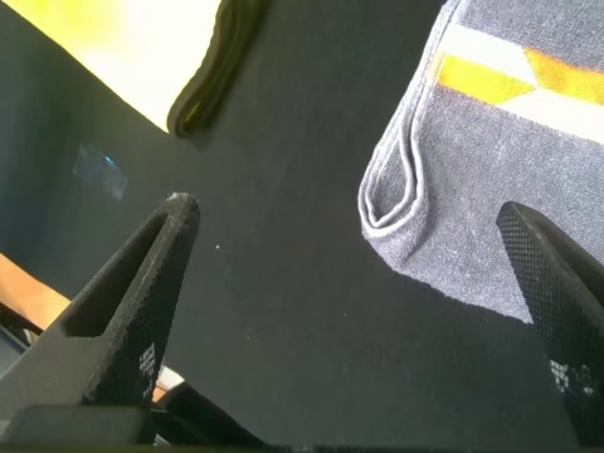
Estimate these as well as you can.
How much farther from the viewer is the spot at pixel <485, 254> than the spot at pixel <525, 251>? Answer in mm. Close to 111 mm.
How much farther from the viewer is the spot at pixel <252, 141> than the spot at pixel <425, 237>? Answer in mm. Close to 96 mm.
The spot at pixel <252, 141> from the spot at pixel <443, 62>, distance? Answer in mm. About 157 mm.
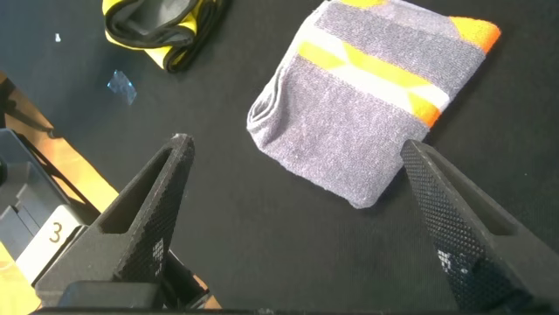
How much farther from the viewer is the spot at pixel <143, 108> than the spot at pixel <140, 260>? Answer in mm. Close to 357 mm.
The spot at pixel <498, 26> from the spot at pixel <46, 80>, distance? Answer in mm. About 677 mm.
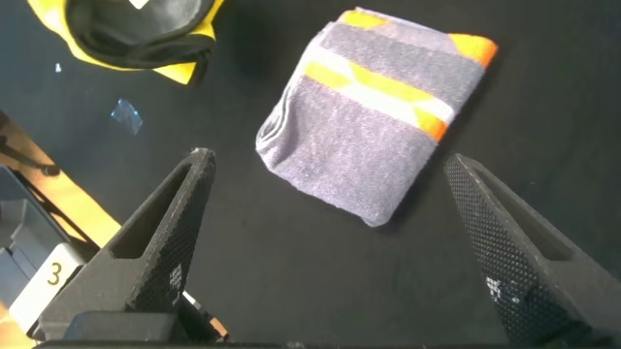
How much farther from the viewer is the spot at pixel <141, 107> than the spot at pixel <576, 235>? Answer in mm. Close to 183 mm.
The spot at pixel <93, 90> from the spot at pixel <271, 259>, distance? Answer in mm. About 403 mm.
